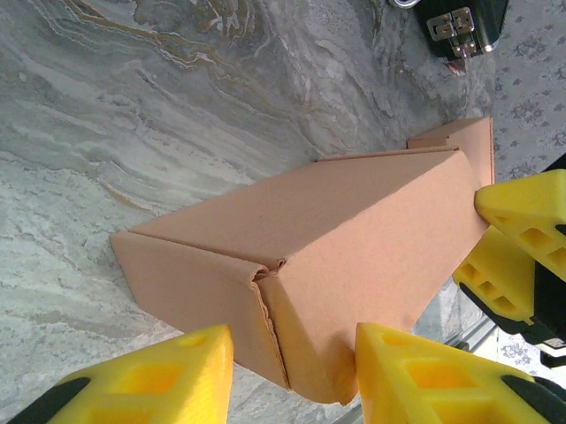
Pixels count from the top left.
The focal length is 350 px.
The box located at [336, 238] — depth?
Roughly 10.6 centimeters.
How far away from the viewer does pixel [95, 390] sit?
Roughly 6.0 centimeters from the viewpoint.
How far does the box located at [336, 238] sit from pixel [56, 100]?
I get 12.4 centimeters.
Could you work out the distance between pixel [276, 67] and pixel [92, 379]?
About 20.4 centimeters.
Which one's nearer, pixel [201, 235] or pixel [92, 379]?
pixel [92, 379]
Please tell me the depth of pixel [57, 204] as seen from the camera.
I'd say 14.0 centimeters.
closer to camera: pixel [56, 100] or pixel [276, 67]?
It's pixel [56, 100].
